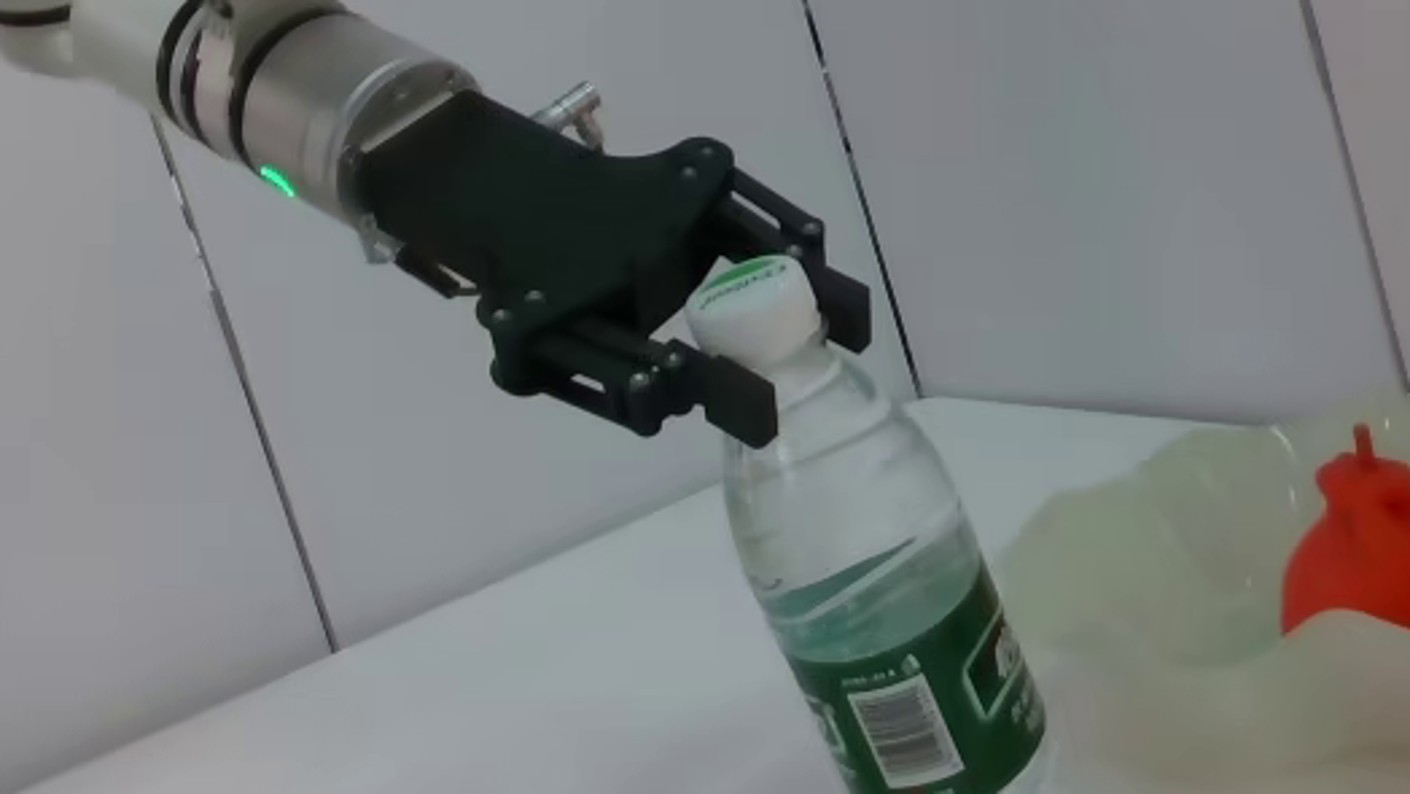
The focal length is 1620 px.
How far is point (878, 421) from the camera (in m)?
0.462
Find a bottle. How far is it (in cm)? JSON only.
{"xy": [862, 558], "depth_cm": 45.2}
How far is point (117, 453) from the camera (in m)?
0.879
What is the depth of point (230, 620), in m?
0.904
